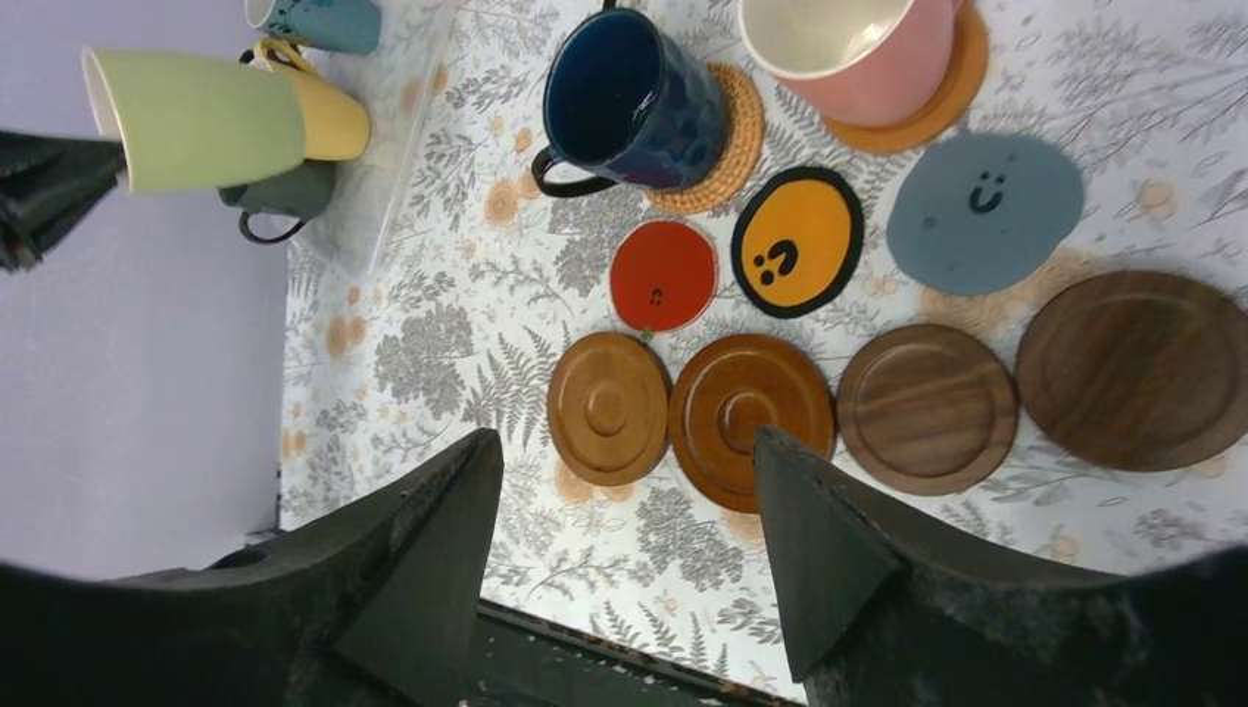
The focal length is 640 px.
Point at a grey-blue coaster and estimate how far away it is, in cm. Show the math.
Pixel: (989, 198)
Endpoints: (920, 161), (1044, 260)
Apparent size = sqrt((1044 - 920)**2 + (260 - 161)**2) = 159 px
True size ~ 8.1 cm
Distance from the camera = focal length * true size / apparent size = 640 * 8.1 / 159 = 32.6 cm
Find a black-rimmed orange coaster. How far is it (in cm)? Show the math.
Pixel: (799, 227)
Endpoints: (747, 295), (851, 190)
Apparent size = sqrt((851 - 747)**2 + (295 - 190)**2) = 148 px
True size ~ 8.5 cm
Distance from the camera = focal length * true size / apparent size = 640 * 8.5 / 148 = 36.8 cm
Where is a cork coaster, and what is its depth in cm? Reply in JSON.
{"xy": [695, 199], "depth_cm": 42.0}
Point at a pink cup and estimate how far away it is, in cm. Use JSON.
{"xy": [860, 80], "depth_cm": 27.1}
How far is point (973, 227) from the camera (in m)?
0.325
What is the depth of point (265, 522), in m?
0.827
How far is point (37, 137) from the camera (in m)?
0.378
